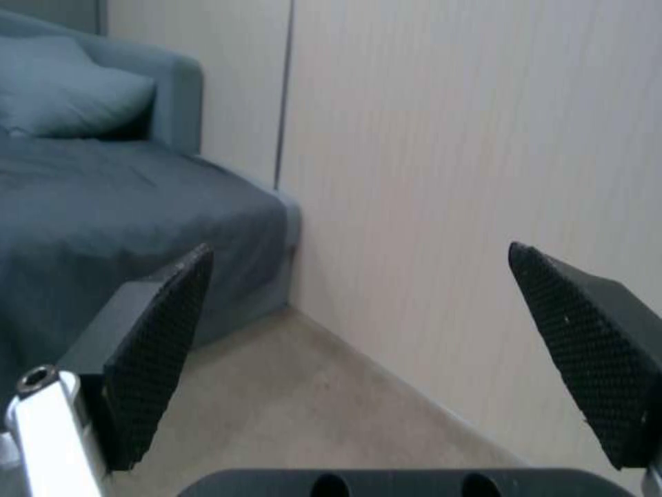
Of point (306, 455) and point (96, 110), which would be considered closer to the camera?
point (306, 455)

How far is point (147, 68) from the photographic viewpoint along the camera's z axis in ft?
4.30

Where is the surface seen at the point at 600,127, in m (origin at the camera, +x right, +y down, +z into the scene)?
(0.514, -0.174, 0.637)

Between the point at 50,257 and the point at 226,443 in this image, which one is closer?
the point at 50,257

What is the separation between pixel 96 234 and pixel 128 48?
1.04 meters

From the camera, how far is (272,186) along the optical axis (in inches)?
46.55

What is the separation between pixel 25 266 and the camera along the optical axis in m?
0.54

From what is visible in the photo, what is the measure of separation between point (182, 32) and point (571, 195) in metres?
1.42

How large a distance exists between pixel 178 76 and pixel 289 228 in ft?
2.11

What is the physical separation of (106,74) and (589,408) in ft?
5.15

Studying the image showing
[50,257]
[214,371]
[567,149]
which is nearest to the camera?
[50,257]

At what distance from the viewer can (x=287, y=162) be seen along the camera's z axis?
1.13 metres

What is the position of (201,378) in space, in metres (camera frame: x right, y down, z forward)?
(-0.332, 0.247, 0.845)

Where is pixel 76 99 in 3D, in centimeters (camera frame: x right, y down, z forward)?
(-86.9, -37.9, 113.1)

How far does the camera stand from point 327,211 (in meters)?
1.07

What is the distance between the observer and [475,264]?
0.82m

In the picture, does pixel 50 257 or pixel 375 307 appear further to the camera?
pixel 375 307

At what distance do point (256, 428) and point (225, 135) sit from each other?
0.86 metres

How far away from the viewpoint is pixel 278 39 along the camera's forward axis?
1.07 m

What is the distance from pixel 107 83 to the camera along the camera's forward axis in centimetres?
121.7

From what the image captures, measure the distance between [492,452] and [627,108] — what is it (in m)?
0.64

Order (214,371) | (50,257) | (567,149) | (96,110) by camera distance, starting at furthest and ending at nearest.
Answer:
(96,110) > (214,371) > (567,149) > (50,257)

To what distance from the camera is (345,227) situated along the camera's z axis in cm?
103.2
